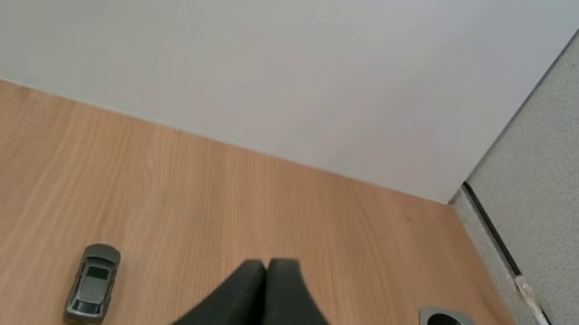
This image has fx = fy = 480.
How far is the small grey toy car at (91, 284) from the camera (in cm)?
32.4
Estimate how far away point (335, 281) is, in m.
0.457
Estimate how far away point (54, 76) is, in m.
0.481
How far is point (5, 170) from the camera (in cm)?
39.0
